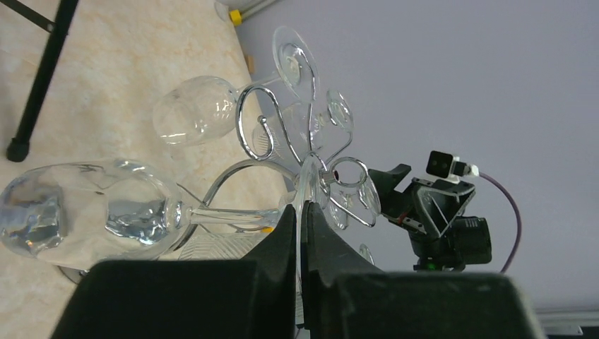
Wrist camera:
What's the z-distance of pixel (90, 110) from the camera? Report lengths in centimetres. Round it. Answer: around 44 cm
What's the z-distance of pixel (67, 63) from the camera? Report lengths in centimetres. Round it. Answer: around 43 cm
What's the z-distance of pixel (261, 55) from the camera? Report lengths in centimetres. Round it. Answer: around 93 cm
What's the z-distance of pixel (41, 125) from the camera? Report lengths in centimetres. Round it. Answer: around 38 cm
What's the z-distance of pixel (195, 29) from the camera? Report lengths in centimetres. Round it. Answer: around 71 cm
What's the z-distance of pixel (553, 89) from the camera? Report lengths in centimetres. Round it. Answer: around 66 cm
